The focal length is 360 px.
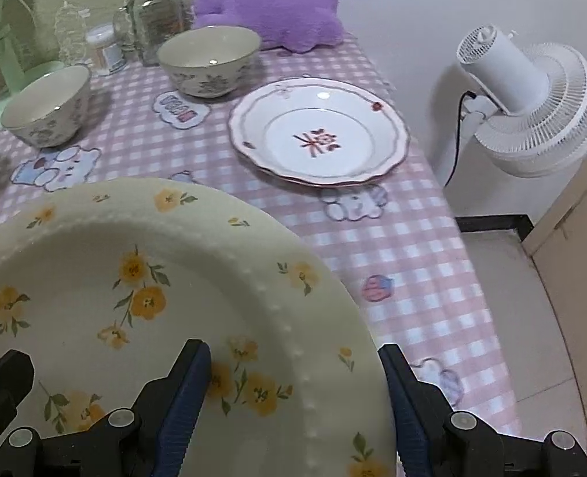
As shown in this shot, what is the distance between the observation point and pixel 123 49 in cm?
45.2

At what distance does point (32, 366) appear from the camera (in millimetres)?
105

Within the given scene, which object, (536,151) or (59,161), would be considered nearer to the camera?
(59,161)

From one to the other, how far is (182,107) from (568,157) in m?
0.580

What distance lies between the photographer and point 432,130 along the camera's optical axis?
79.1cm

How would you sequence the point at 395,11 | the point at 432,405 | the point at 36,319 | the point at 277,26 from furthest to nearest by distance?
the point at 395,11
the point at 277,26
the point at 36,319
the point at 432,405

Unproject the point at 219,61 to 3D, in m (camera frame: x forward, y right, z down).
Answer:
(0.413, -0.095, -0.229)

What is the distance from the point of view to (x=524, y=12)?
0.521 metres

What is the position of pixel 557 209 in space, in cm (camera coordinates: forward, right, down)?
(99.1, 91.8, -11.6)

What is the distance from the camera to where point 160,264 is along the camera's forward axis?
0.433ft

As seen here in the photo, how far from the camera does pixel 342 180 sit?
0.296 metres

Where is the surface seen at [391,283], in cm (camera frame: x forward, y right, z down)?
(27.5, 7.8, 3.5)

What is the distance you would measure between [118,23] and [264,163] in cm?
36.1

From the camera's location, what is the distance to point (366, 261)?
286 millimetres

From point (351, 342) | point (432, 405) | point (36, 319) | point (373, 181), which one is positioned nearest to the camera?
point (432, 405)

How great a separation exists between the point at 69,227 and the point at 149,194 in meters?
0.038

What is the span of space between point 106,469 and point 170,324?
7.7 centimetres

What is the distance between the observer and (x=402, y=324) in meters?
0.255

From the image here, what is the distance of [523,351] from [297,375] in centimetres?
120.1

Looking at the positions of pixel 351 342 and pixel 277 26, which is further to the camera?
pixel 277 26

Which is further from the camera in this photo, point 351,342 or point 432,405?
point 351,342

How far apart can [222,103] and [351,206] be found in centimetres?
21.4

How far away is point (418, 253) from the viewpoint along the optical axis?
29.2 cm
